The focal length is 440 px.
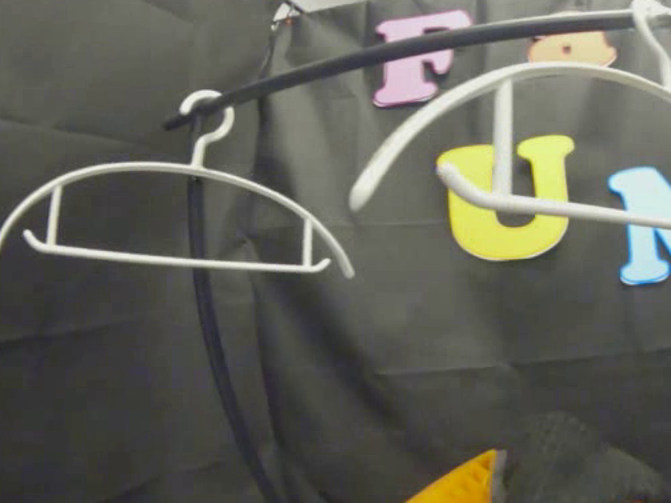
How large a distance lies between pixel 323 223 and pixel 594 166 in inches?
29.23

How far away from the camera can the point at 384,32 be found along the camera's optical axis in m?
1.199

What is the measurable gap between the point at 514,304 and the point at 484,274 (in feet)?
0.369

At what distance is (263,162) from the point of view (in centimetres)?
129.4

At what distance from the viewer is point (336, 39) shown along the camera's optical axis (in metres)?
1.290

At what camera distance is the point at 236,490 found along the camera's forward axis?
938 millimetres

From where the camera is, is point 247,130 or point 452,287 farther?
point 247,130

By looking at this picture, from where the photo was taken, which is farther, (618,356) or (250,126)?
(250,126)

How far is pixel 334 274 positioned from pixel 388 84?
63.1 cm

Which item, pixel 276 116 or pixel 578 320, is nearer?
pixel 578 320

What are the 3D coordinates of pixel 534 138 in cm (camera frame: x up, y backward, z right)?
(33.4, -96.1, 48.9)

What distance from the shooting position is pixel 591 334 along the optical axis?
0.824 metres

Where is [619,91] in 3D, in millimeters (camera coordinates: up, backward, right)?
(495, -863, 709)

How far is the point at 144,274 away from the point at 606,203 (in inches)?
43.54

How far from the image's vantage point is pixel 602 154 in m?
0.882

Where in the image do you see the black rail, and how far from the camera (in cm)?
(594, 26), 23.5 cm

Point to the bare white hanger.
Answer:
(566, 150)

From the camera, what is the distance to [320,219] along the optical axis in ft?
3.914

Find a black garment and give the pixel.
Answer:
[579, 467]

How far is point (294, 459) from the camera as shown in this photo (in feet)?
3.743
